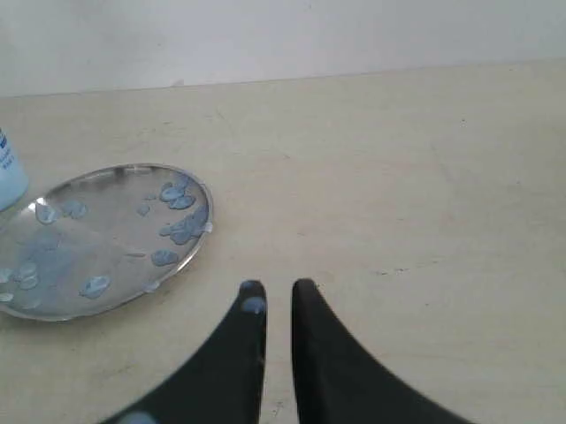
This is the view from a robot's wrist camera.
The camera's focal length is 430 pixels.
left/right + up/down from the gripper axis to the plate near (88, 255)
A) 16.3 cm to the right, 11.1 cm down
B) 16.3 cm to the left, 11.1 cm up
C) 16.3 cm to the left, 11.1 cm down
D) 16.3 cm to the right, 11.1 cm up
C
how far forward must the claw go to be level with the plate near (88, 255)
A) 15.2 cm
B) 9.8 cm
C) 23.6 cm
C
